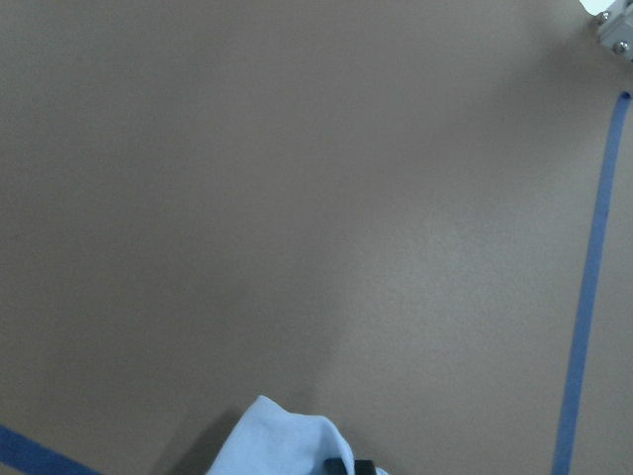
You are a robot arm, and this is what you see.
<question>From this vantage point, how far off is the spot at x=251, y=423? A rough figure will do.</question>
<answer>7 inches</answer>
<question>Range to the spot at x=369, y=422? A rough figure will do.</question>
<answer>8 inches</answer>
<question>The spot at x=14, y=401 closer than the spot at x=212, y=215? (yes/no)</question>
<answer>yes</answer>
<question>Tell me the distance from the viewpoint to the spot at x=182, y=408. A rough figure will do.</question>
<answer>7 inches</answer>
